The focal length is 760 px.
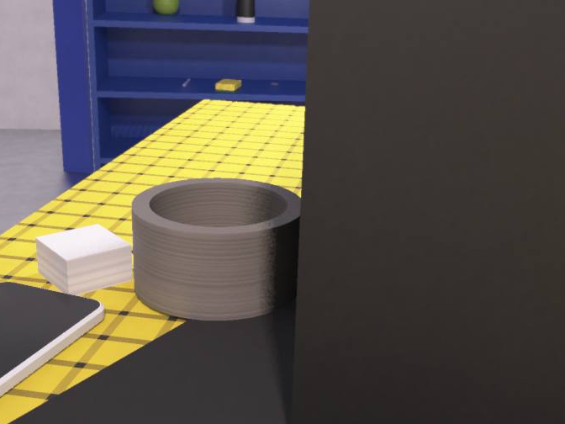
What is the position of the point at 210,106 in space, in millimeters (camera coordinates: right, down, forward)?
(-86, -126, 911)

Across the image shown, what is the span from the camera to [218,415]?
31.6 centimetres

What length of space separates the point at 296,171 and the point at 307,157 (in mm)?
408

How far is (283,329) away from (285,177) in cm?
27.3

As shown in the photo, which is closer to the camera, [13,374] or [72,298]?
[13,374]

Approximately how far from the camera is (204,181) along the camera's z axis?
1.509 ft

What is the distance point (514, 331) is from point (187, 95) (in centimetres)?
205.8

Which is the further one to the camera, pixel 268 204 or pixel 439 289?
pixel 268 204

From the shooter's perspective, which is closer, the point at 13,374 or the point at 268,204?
the point at 13,374

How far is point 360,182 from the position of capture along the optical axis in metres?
0.260

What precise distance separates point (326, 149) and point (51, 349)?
179mm

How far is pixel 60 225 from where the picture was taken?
523 mm

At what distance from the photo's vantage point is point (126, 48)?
2.457 metres

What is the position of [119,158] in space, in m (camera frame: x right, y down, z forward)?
(-0.145, -0.048, 0.685)

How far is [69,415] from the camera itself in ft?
1.029

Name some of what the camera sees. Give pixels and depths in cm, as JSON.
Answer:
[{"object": "block", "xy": [84, 259], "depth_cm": 42.0}]

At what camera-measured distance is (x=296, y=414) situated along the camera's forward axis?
0.293 meters

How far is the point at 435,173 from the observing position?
0.257m
